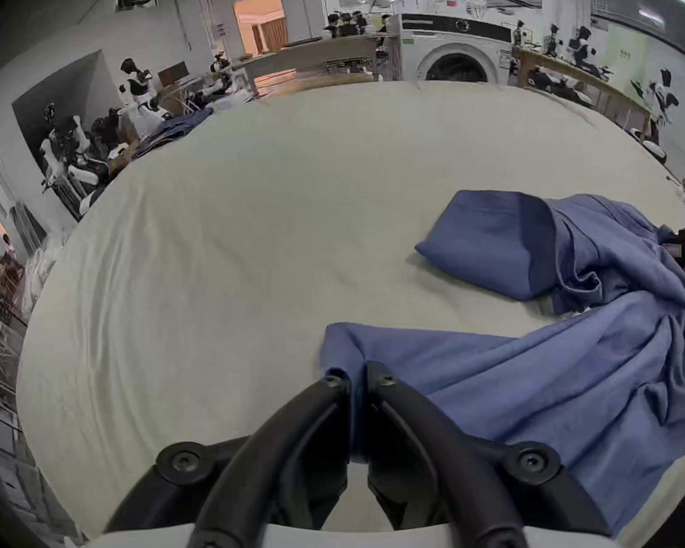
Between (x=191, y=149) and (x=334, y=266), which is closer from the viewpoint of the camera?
(x=334, y=266)

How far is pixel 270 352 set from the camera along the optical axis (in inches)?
6.07

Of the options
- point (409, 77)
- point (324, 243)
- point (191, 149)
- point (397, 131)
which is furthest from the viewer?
point (409, 77)

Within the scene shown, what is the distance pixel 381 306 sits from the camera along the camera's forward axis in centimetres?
16.2

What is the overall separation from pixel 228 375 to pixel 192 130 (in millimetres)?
761

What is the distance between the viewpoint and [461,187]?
0.730 feet

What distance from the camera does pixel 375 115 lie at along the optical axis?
14.70 inches

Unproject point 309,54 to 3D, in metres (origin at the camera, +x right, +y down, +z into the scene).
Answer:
(-0.182, -1.086, 0.842)

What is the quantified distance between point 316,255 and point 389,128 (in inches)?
10.64

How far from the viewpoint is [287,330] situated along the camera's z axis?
0.531ft

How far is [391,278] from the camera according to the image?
173 millimetres

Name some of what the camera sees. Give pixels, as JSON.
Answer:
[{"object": "blue shirt", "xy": [560, 378]}]

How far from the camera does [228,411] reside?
5.22 inches

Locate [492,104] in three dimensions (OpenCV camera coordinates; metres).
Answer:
(0.350, -0.397, 0.391)

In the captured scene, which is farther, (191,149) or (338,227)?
(191,149)

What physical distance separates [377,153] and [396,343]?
250 mm

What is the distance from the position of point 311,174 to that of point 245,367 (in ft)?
0.727

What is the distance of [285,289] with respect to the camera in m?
0.181
